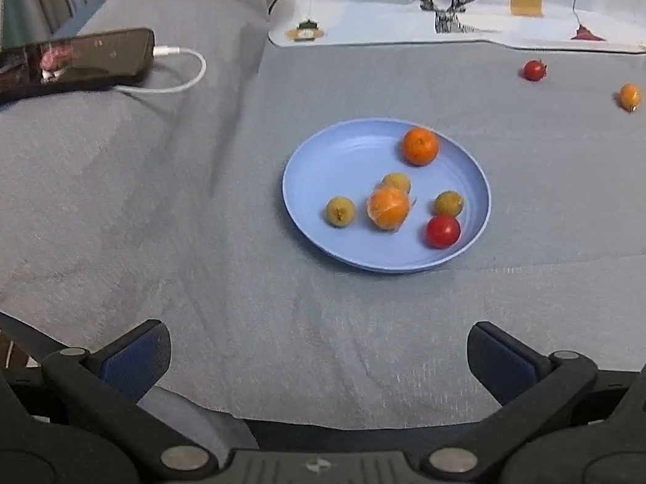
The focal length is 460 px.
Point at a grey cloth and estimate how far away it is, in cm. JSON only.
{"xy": [94, 212], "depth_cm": 26.6}
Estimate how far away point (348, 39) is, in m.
0.660
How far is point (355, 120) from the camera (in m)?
0.486
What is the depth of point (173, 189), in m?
0.353
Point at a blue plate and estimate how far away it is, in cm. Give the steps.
Position in the image: (346, 157)
Edge pixels: (283, 195), (490, 195)
Span in the image = 490 - 283 = 207 px
True span ≈ 19.7 cm
Distance from the camera = focal length · true span / span in the image = 460 · 19.7 / 207 = 43.8 cm
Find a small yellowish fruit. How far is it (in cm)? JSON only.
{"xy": [340, 212], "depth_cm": 40.8}
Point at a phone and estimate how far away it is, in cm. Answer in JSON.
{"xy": [104, 60], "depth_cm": 32.5}
